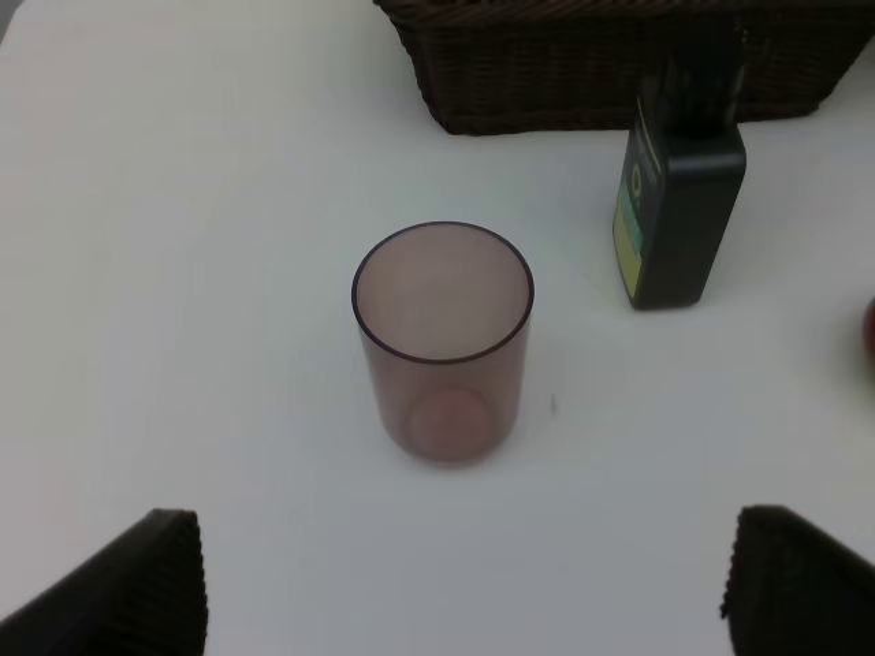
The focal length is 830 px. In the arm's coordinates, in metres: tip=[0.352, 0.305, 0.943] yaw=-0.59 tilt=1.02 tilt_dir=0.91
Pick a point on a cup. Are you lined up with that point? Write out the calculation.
Cup: pixel (445, 371)
Going straight down, the gripper lands: below the image
Error right in the image ≈ 0.013 m
Error up in the image ≈ 0.122 m
Image right, in the arm's axes = (cos(yaw), sin(yaw)) = (cos(-0.59), sin(-0.59)) = (0.831, -0.556)
Image up, in the arm's axes = (-sin(yaw), cos(yaw)) = (0.556, 0.831)
Move = error right * image right + error up * image up = 0.013 * (0.831, -0.556) + 0.122 * (0.556, 0.831) = (0.079, 0.094) m
Target = tip + move = (0.352, 0.305) + (0.079, 0.094) = (0.431, 0.399) m
Distance to move = sqrt(0.079^2 + 0.094^2) = 0.123 m
Lined up (within 0.02 m)? 0.123 >= 0.02, so no
